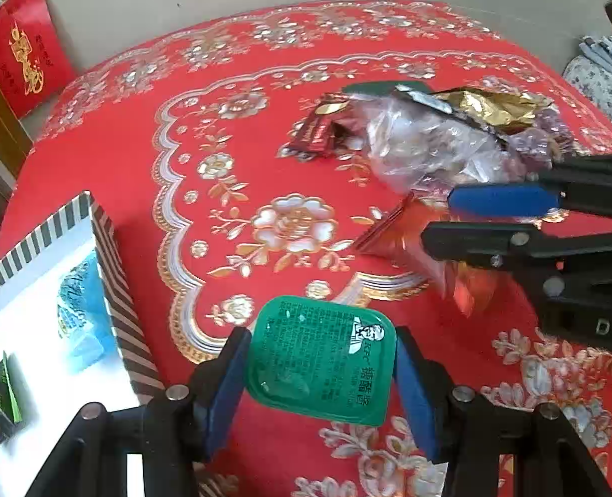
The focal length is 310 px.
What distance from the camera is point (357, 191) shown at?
198 mm

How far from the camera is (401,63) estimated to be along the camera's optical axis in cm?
30.4

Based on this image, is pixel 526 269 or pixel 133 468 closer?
pixel 526 269

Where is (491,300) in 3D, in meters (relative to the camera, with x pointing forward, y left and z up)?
(0.154, -0.108, -0.030)

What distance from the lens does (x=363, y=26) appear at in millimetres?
378

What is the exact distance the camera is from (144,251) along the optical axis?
7.15 inches

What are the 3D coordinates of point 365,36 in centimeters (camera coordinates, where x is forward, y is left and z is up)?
(35.3, -8.0, 30.0)

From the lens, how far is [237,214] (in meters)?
0.19

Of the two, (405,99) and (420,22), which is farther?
(420,22)

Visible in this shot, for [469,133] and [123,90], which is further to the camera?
[123,90]

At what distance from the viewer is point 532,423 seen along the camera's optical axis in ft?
0.19

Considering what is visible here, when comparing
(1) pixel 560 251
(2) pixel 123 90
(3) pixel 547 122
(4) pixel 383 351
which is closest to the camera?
(1) pixel 560 251

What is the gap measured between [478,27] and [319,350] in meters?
0.67

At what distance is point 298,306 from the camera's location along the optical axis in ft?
0.37

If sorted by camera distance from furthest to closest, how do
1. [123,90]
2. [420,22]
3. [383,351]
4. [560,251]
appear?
[420,22], [123,90], [383,351], [560,251]

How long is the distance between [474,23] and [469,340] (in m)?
0.65

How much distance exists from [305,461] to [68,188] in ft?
0.96

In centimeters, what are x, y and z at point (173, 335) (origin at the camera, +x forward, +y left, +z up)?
(15.3, 7.3, -4.7)

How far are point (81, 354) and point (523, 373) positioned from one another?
23.9 cm

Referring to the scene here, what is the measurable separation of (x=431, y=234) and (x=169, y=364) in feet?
0.48

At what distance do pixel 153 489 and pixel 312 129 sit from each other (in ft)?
0.76

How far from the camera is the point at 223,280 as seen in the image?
0.17 meters

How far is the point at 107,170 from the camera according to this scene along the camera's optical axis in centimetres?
22.9
